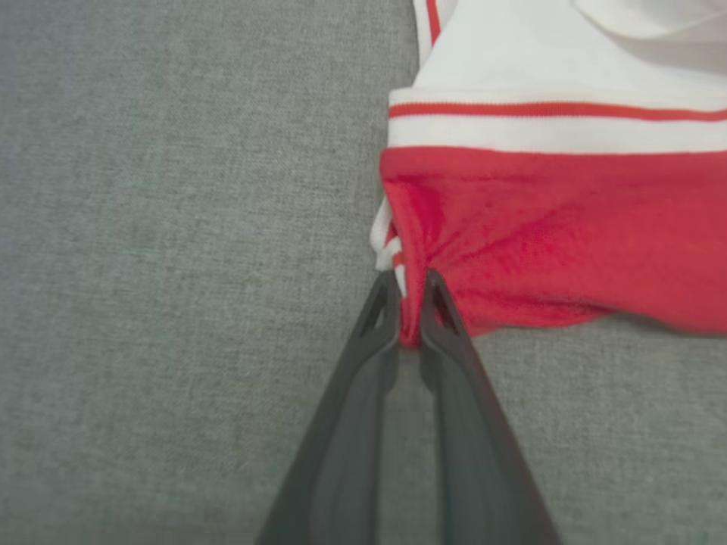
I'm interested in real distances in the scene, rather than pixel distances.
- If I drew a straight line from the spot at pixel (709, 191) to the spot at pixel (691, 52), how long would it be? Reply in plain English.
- About 5.2 cm, straight-line.
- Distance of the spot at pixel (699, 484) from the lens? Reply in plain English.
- Maybe 8.7 cm.
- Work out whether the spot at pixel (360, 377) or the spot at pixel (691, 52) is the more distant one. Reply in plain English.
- That would be the spot at pixel (691, 52).
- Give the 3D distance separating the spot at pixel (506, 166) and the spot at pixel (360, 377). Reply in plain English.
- They're about 6.9 cm apart.
